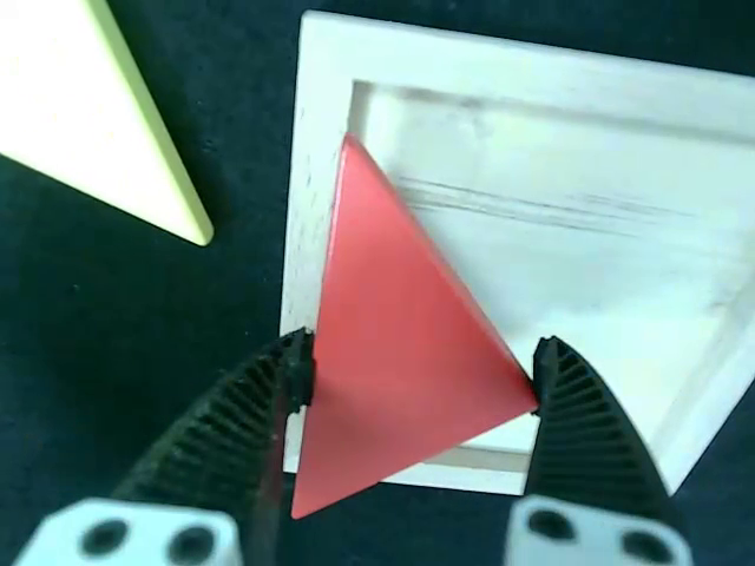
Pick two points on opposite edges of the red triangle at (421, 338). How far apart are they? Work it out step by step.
Physical size ≈ 4.2 cm
Opposite edges: (317, 325), (509, 350)
Apparent size = √((509 − 317)² + (350 − 325)²) = 194 px
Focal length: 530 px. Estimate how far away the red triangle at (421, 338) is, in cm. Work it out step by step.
Distance from the camera = focal length × physical size / apparent size = 530 × 4.2 / 194 = 11.5 cm
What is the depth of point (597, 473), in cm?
8.6
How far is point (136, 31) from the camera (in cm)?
10.3
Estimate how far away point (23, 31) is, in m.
0.101
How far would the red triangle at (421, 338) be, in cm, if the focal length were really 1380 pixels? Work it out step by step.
Distance from the camera = focal length × physical size / apparent size = 1380 × 4.2 / 194 = 29.9 cm
